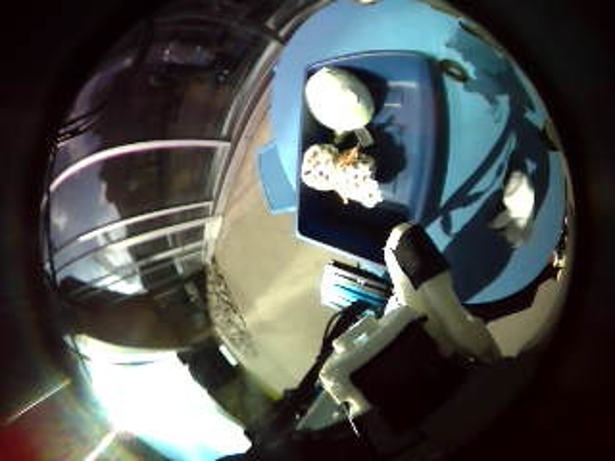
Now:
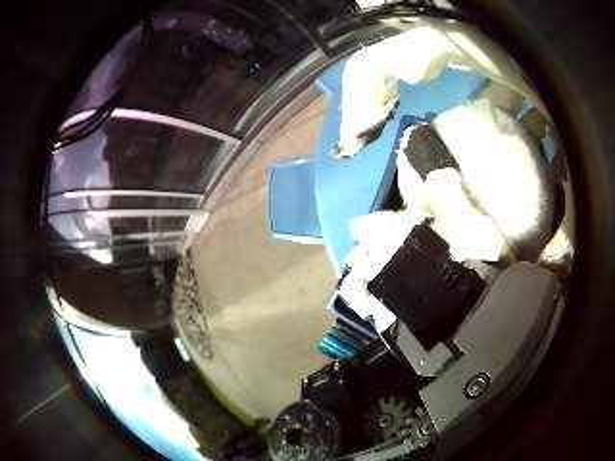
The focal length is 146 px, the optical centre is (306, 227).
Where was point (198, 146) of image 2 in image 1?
[195, 159]
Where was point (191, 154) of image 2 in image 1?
[191, 167]
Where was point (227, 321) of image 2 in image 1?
[261, 313]
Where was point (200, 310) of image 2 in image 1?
[236, 310]
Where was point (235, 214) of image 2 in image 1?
[244, 209]
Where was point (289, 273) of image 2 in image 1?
[303, 249]
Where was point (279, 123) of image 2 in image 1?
[260, 116]
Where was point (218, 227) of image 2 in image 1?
[233, 227]
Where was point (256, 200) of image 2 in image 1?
[259, 191]
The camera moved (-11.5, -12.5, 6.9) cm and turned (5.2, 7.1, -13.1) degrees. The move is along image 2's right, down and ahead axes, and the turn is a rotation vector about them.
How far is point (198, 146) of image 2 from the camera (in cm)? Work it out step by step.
Match in image 1: (195, 159)
Lens distortion: too large to triangulate
Depth ≈ 124.8 cm
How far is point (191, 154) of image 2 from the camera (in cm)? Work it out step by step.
Match in image 1: (191, 167)
Lens distortion: too large to triangulate
Depth ≈ 127.8 cm
